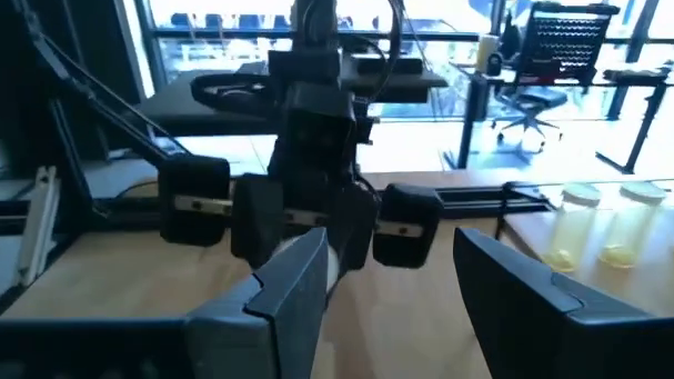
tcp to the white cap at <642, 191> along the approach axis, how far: 12.8 cm in the pointing direction.
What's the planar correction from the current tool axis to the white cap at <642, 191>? Move the gripper 17.9 cm right and 3.6 cm down.
